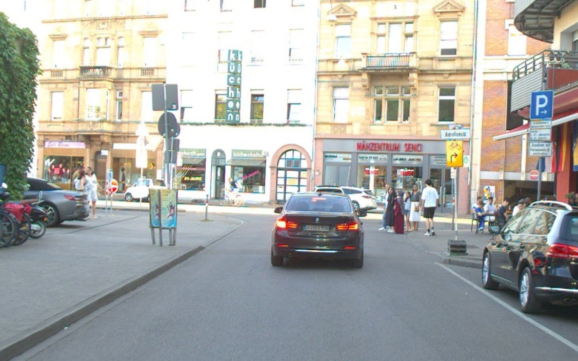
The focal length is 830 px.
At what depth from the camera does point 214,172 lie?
5926cm

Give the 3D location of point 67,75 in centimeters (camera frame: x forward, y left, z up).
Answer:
(6457, 1677, 761)

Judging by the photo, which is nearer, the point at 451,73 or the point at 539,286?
the point at 539,286

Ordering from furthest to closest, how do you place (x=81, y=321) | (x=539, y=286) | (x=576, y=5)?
(x=576, y=5)
(x=539, y=286)
(x=81, y=321)

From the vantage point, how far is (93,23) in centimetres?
6356

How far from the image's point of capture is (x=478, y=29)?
167 feet

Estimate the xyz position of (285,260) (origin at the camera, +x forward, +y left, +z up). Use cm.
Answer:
(1622, 6, -149)

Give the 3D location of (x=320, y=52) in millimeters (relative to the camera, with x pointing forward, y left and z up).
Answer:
(55598, -2123, 8212)

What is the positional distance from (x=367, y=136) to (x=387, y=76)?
393cm

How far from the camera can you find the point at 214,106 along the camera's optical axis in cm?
5907

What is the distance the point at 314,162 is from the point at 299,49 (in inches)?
293

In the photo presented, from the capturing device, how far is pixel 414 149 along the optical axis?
5254 centimetres

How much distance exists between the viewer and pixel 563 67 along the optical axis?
25.1m

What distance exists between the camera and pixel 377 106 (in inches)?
2264

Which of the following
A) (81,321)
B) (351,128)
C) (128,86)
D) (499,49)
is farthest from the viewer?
(128,86)

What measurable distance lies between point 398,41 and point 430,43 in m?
2.29

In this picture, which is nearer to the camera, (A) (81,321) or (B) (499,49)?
(A) (81,321)

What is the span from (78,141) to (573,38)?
46.1 meters

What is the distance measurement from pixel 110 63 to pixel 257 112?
41.2 feet

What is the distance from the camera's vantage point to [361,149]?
54.1m

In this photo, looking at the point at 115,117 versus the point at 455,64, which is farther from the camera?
the point at 115,117

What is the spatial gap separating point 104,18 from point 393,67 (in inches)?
931

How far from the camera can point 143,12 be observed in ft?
203
